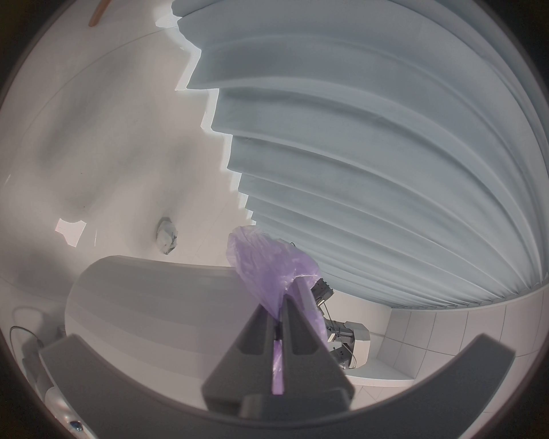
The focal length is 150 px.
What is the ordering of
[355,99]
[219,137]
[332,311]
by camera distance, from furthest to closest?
[332,311]
[219,137]
[355,99]

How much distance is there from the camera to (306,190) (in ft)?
1.848

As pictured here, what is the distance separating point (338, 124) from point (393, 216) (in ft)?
1.334

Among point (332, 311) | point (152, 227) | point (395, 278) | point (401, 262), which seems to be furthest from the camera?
point (332, 311)

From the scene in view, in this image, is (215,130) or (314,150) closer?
(314,150)

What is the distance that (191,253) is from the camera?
65.8cm

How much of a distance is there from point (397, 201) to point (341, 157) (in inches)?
12.22

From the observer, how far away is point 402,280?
0.987m

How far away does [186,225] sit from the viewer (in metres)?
0.574

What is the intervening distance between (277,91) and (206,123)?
28.4 cm

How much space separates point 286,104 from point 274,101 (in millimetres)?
41

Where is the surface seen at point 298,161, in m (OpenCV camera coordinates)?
(0.092, -0.224, 0.535)

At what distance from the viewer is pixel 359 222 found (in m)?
0.648

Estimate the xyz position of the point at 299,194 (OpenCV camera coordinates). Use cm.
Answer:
(12.0, -12.4, 69.5)

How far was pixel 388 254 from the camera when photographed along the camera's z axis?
2.492 ft

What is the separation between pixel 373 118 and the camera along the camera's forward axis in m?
0.302

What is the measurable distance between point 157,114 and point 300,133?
41.2 cm

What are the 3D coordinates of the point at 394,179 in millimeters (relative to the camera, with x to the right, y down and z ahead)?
(339, -116, 340)

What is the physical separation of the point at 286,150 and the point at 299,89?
24.1 centimetres

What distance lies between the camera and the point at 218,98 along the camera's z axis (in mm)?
411

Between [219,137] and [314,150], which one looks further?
[219,137]

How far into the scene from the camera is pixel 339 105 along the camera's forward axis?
0.320 meters

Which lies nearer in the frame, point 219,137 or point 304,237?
point 219,137
